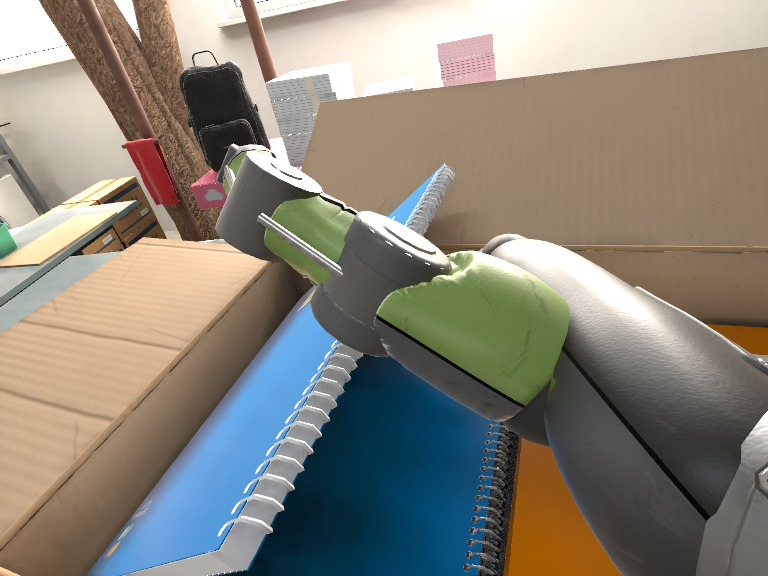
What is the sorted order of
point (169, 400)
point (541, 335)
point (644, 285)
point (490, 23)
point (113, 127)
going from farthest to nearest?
point (113, 127)
point (490, 23)
point (644, 285)
point (169, 400)
point (541, 335)

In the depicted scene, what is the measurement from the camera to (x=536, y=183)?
357mm

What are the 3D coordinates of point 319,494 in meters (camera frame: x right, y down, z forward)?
(-0.041, 0.131, 0.278)

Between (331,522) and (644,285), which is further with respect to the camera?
(644,285)

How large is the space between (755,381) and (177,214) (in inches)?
115.11

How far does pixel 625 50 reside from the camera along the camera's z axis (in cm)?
239.8

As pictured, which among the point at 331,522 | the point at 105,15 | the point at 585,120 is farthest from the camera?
the point at 105,15

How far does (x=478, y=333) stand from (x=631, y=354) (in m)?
0.024

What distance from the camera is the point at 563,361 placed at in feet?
0.258

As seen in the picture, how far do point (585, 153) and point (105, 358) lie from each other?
39.8 cm

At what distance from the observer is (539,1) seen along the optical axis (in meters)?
2.322

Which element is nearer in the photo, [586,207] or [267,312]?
[586,207]

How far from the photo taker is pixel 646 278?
1.058 ft

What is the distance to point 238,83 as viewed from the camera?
1.671 metres

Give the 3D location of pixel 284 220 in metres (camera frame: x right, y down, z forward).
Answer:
(-0.021, -0.014, 0.090)

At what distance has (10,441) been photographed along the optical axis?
0.264 meters

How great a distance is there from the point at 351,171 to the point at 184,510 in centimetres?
32.5

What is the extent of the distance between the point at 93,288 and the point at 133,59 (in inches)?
94.47

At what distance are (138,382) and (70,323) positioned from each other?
0.118 metres

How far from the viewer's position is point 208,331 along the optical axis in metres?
0.336

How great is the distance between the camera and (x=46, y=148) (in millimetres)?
3213

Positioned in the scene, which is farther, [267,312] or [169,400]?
[267,312]

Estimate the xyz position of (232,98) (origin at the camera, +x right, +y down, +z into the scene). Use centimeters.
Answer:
(-58.1, -72.6, 168.2)
